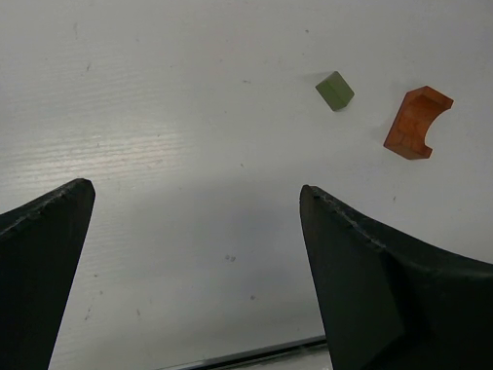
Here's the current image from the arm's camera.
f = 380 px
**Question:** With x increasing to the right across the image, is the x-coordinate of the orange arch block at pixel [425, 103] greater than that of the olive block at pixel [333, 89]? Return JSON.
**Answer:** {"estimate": "yes"}

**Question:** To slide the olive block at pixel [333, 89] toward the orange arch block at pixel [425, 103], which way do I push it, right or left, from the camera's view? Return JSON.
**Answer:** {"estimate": "right"}

